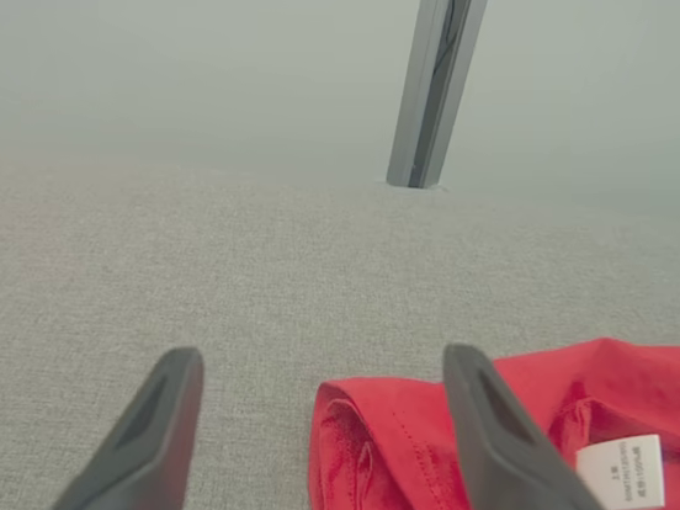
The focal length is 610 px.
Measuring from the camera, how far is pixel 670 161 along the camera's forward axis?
0.777 metres

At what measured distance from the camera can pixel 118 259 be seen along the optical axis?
13.31 inches

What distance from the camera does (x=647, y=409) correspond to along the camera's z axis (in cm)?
26.6

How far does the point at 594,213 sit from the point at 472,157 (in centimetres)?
31.0

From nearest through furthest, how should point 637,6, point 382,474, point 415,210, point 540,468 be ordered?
1. point 540,468
2. point 382,474
3. point 415,210
4. point 637,6

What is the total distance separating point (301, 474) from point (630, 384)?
15.0 centimetres

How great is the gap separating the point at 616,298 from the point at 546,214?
0.383 feet

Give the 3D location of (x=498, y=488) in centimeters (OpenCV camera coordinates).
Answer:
(2.0, 3.0, 7.8)

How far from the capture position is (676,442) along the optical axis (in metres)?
0.252

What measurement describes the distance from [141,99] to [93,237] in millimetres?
409

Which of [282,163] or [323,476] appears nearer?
[323,476]

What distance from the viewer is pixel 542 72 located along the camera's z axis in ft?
2.348

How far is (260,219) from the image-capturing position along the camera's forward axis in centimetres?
40.4

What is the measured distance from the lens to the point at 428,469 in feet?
0.701

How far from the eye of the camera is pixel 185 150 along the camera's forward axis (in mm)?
752

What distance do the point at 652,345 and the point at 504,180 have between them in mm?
491

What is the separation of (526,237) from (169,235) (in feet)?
0.780

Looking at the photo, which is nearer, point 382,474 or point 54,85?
point 382,474

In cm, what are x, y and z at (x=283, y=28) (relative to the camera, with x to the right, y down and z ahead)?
(-6.2, -24.9, 67.6)

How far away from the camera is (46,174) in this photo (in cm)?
43.6

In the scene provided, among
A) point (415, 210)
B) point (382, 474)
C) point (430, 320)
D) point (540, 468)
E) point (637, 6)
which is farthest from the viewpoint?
point (637, 6)

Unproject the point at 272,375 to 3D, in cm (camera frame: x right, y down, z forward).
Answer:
(-3.1, 5.4, 27.2)

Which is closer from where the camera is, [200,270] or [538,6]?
[200,270]
